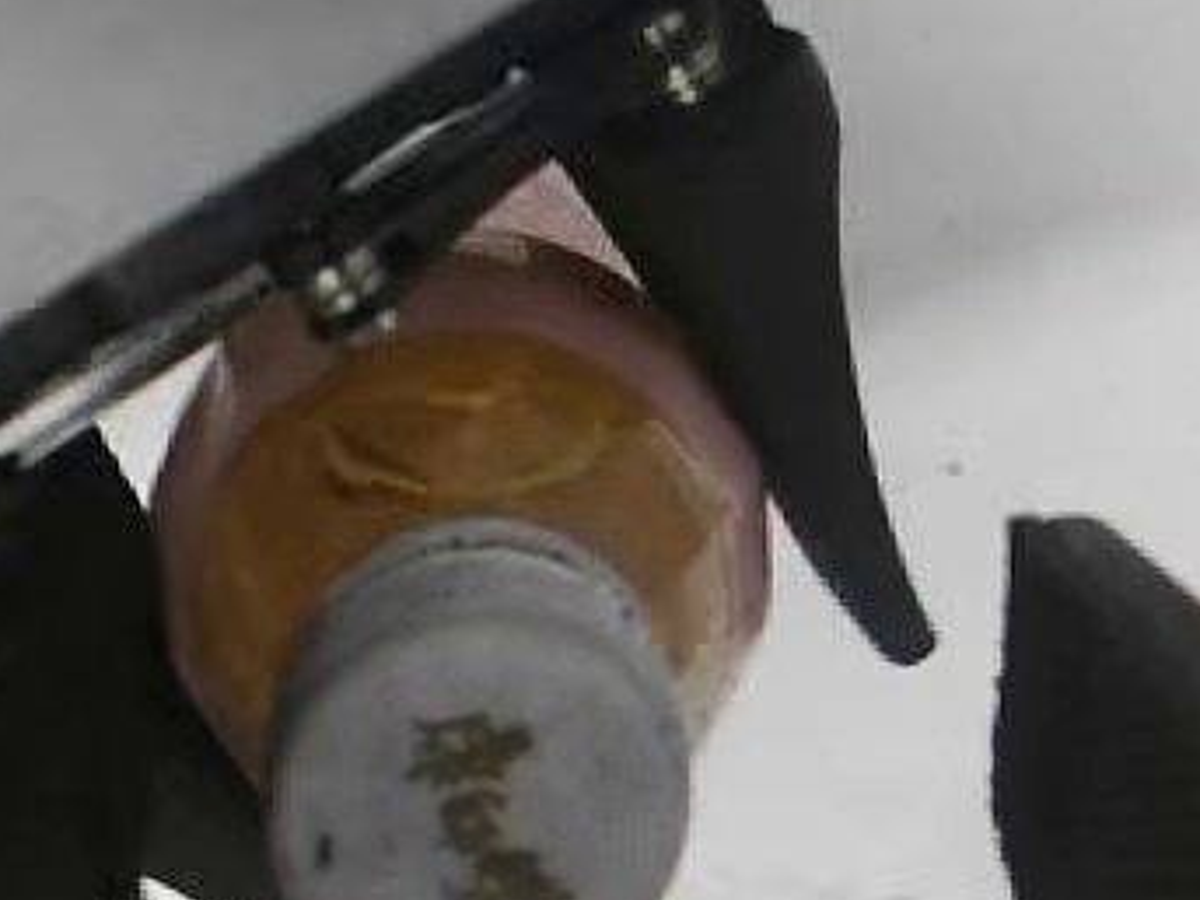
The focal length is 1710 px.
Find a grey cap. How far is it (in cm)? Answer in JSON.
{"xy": [481, 733], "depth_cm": 11.8}
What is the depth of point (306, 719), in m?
0.117
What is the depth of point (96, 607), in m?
0.104
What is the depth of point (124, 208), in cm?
8.4
